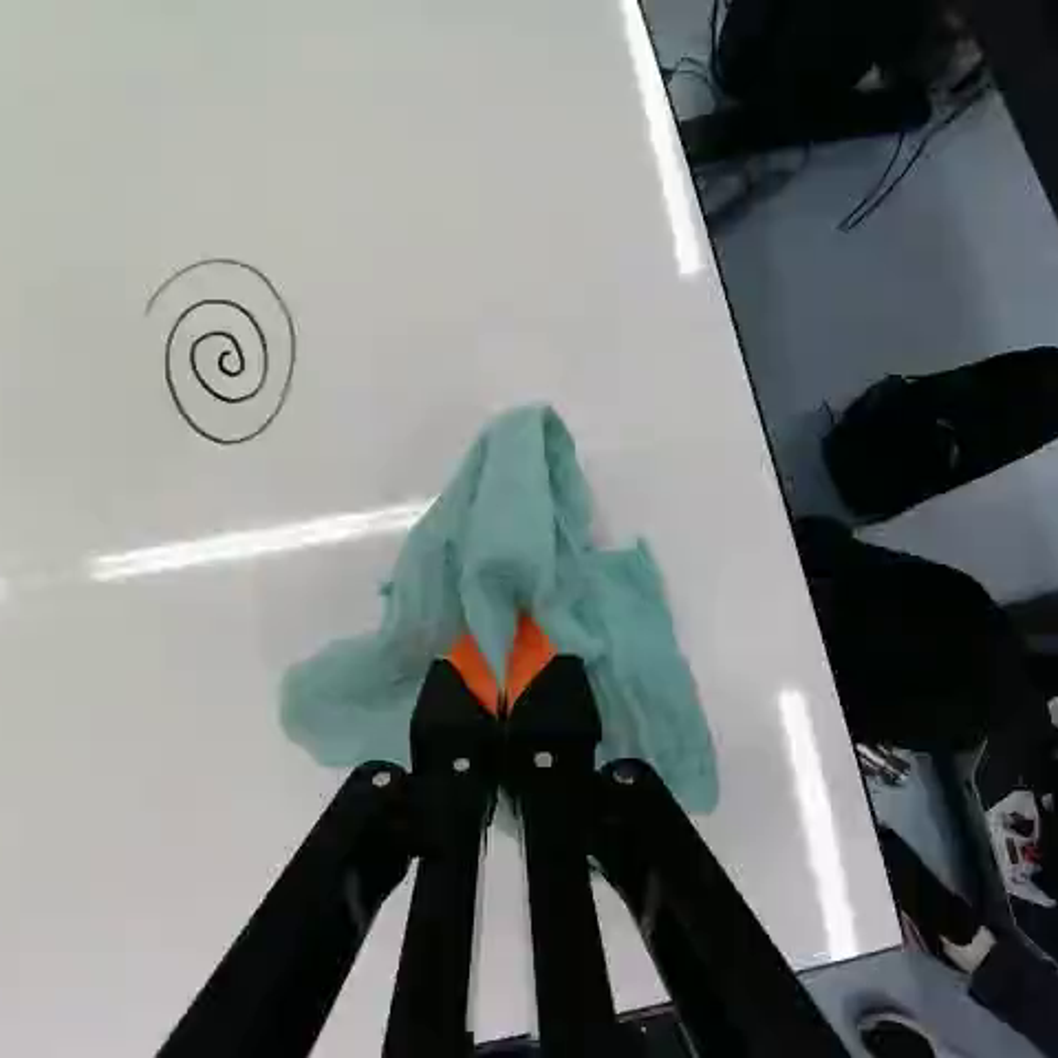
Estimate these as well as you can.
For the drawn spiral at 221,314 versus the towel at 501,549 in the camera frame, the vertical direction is up.
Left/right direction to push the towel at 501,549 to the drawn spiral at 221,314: left.
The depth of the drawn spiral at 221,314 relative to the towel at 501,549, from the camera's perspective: farther.
